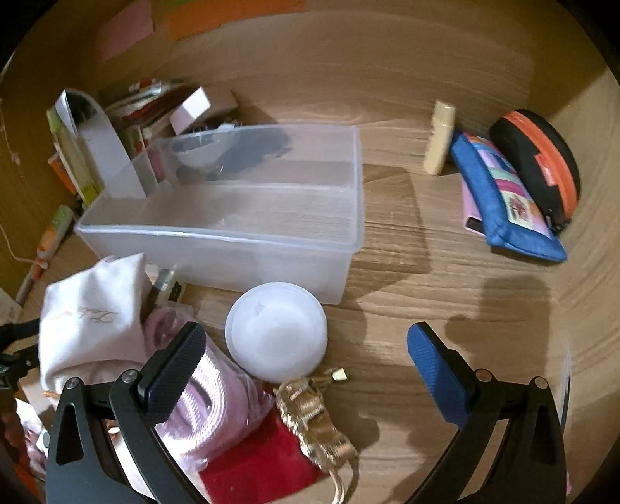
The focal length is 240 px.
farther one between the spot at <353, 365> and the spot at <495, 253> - The spot at <495, 253>.
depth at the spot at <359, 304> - 0.177 m.
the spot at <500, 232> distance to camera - 0.152 m.
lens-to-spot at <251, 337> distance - 0.136 m.
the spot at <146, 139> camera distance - 0.241 m.
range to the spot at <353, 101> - 0.268 m.
